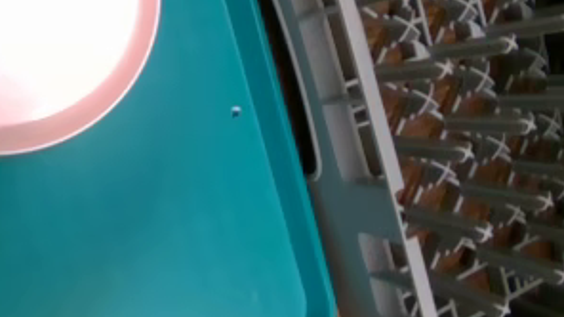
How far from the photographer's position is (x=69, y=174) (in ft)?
1.214

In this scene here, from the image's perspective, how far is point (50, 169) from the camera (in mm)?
365

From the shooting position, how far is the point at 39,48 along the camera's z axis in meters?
0.352

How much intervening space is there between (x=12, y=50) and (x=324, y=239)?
237 mm

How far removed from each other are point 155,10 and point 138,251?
15.0 cm

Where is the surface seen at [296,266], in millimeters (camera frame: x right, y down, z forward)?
(9, 75, 440)

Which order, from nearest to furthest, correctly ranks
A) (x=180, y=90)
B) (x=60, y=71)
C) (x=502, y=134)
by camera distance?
(x=60, y=71) → (x=180, y=90) → (x=502, y=134)

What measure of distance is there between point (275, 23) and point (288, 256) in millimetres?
160

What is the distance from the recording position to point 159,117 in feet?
1.281

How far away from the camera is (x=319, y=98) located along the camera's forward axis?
38.1cm

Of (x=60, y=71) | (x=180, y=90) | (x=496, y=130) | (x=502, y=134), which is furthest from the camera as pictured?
(x=502, y=134)

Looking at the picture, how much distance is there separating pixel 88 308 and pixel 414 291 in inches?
7.81

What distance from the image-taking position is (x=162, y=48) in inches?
15.29

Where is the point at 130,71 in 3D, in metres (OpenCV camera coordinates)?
(-0.090, -0.051, 0.362)

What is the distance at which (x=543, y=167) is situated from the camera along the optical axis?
1.589 feet

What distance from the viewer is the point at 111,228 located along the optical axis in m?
0.383

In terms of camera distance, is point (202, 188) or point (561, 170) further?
point (561, 170)

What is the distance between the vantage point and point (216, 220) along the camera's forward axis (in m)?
0.412

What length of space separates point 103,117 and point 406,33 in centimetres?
21.8

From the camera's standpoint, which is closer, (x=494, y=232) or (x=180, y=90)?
(x=180, y=90)

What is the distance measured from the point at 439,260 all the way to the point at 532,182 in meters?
0.103

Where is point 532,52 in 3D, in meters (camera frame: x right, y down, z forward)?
(0.194, -0.083, 0.491)

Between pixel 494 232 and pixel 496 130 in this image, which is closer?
pixel 496 130
